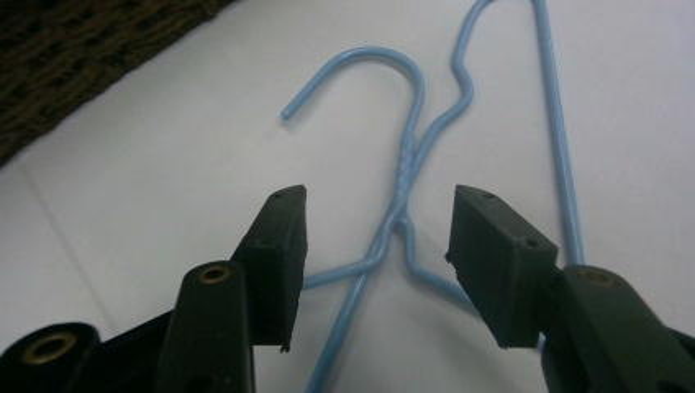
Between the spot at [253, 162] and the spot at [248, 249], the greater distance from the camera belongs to the spot at [253, 162].
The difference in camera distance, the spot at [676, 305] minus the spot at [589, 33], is -39mm.
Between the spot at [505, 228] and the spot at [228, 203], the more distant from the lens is the spot at [228, 203].
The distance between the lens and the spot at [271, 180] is 151mm.
